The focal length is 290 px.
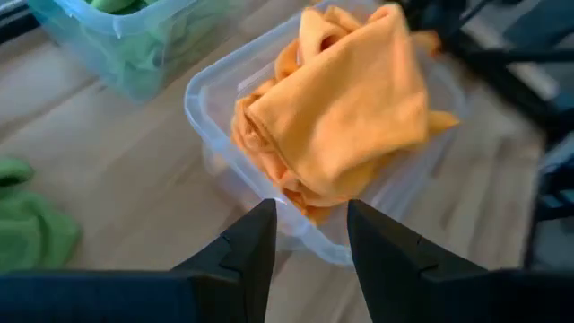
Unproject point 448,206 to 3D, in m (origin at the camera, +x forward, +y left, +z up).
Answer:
(0.440, -0.244, -0.065)

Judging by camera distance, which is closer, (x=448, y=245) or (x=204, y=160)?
(x=204, y=160)

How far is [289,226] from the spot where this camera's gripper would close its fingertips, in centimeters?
10.0

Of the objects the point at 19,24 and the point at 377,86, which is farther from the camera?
the point at 19,24

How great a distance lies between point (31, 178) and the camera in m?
0.284

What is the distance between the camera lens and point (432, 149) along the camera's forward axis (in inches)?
10.74

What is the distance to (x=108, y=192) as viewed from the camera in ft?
0.991

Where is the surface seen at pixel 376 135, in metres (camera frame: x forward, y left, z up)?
(0.237, -0.071, 0.024)

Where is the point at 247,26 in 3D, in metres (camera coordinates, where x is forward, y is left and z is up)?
(0.436, 0.063, 0.207)

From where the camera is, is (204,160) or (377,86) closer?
(377,86)

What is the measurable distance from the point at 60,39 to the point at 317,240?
37.8 cm

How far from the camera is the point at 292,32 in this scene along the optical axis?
0.281 metres

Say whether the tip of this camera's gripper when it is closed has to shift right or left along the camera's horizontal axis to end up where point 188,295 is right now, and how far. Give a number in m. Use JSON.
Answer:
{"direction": "left", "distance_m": 0.022}

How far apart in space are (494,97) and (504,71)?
0.086 meters

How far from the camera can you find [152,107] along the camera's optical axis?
1.144 feet

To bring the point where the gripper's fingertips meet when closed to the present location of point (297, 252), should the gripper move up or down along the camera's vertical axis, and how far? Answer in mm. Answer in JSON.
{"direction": "down", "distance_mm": 86}

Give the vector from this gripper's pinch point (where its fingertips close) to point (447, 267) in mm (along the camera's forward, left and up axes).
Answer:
(-50, -23, -3)

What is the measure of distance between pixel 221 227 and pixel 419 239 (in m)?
0.280

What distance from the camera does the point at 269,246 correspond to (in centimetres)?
8.7

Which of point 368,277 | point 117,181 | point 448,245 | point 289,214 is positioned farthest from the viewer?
point 448,245

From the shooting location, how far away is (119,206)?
0.301 meters

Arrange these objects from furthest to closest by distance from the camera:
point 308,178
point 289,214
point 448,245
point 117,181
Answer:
point 448,245 > point 117,181 > point 308,178 > point 289,214

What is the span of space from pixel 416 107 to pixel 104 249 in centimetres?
32.2

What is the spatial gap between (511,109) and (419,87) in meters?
0.480

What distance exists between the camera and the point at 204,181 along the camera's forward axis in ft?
1.112

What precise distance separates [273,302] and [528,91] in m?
0.691

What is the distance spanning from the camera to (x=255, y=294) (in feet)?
0.225
